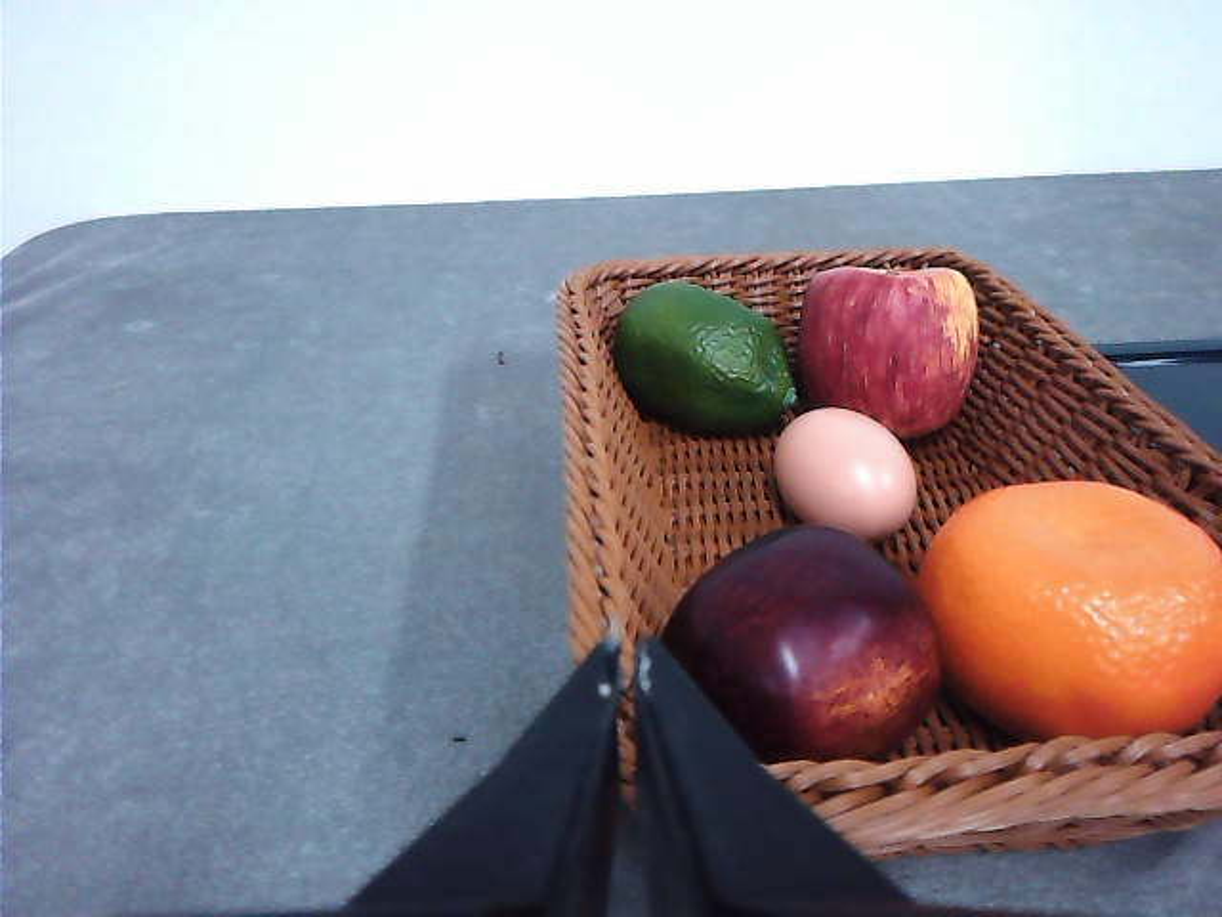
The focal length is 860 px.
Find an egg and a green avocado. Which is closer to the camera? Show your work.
Egg: pixel (844, 472), depth ≈ 28.8 cm
Green avocado: pixel (705, 356), depth ≈ 34.6 cm
Depths: 28.8 < 34.6
Answer: egg
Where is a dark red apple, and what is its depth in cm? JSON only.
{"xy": [812, 644], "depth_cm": 19.6}
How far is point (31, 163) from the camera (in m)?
0.649
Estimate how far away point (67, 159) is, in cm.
65.0
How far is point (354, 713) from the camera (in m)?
0.266
